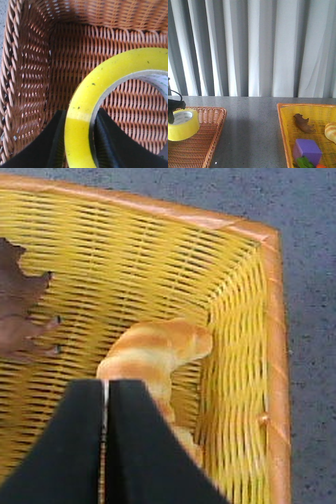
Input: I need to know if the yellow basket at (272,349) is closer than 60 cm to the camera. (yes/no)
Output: Yes
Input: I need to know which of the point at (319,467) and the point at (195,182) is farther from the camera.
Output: The point at (195,182)
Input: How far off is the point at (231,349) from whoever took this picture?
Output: 46.1 cm
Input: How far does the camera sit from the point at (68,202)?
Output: 47.2 cm
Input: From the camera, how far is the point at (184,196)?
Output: 58.4 cm
